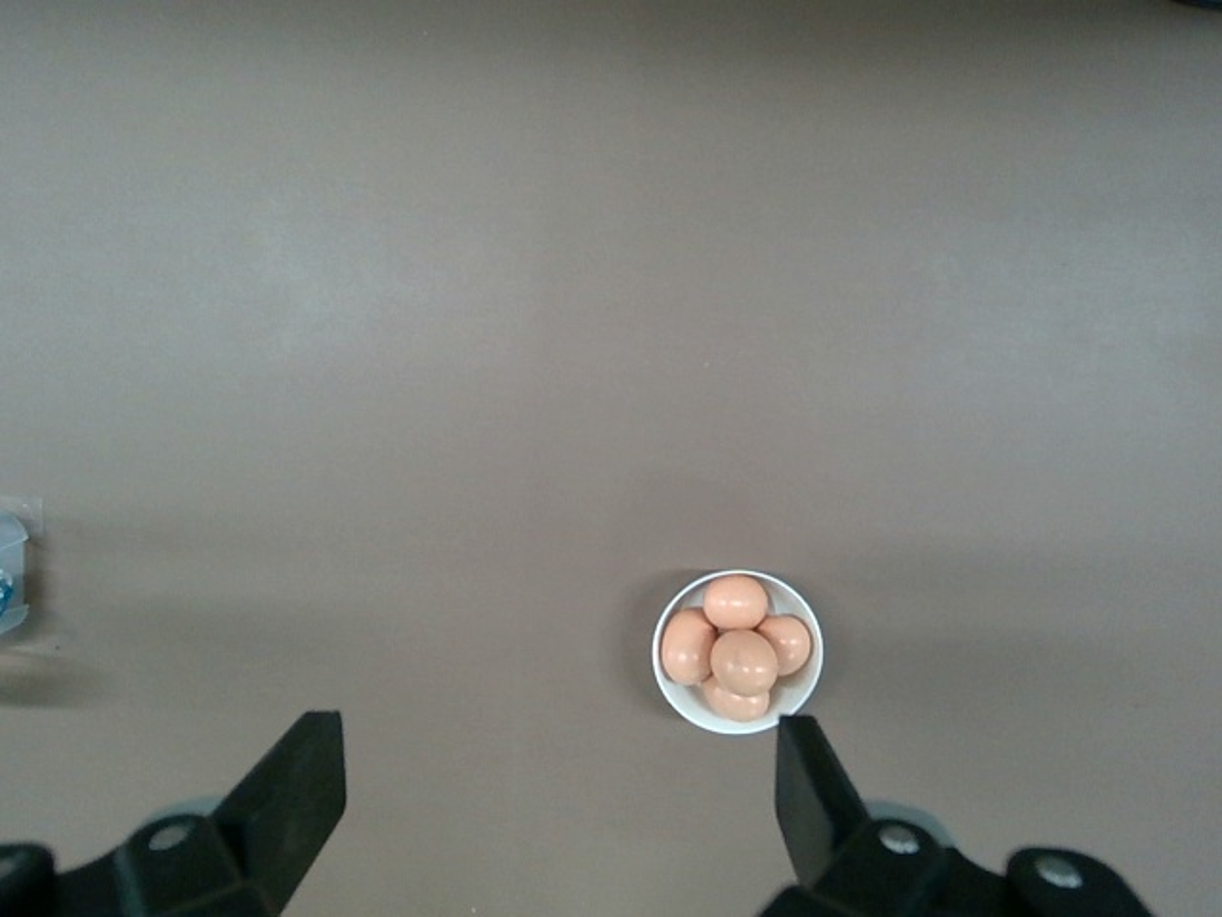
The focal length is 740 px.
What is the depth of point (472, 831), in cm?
58.3
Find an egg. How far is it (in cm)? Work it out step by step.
Position in the image: (690, 635)
Opposite edges: (688, 608), (688, 684)
Span in the image = 684 - 608 = 76 px
Physical span ≈ 5.3 cm
Distance from the camera = focal length * physical span / span in the image = 740 * 5.3 / 76 = 51.6 cm
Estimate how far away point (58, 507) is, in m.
0.56
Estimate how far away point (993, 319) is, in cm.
53.0
